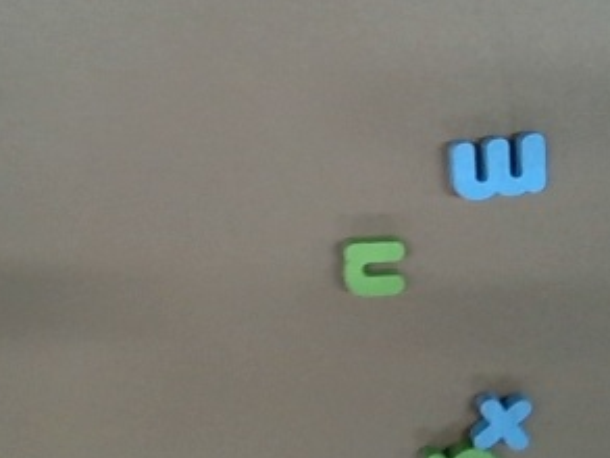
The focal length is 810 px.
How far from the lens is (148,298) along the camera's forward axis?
0.34 meters

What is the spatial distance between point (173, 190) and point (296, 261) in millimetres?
58

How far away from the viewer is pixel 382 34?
1.020 ft

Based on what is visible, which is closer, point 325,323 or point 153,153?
point 153,153

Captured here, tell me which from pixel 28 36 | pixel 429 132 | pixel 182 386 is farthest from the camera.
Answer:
pixel 182 386

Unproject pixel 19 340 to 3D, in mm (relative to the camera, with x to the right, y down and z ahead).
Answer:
(-121, 47, 336)

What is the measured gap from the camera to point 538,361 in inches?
14.03

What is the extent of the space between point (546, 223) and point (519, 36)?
0.255ft

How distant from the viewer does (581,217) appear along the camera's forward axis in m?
0.34

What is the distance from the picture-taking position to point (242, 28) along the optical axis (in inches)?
12.06

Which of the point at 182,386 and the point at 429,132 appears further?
the point at 182,386

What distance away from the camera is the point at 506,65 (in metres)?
0.32

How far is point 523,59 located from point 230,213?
5.13 inches

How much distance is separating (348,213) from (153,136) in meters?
0.09

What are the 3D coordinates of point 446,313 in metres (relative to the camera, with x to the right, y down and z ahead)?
(0.060, 0.036, 0.347)

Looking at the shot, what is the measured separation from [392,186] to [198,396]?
0.12m

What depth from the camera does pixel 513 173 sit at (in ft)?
1.08

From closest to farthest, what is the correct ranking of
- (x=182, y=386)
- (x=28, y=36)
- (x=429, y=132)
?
(x=28, y=36) → (x=429, y=132) → (x=182, y=386)

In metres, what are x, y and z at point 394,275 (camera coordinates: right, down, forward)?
(0.036, 0.019, 0.334)

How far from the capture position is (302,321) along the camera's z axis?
34.3cm

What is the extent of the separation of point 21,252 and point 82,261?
25 millimetres

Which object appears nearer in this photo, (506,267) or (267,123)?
(267,123)

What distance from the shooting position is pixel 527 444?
14.12 inches
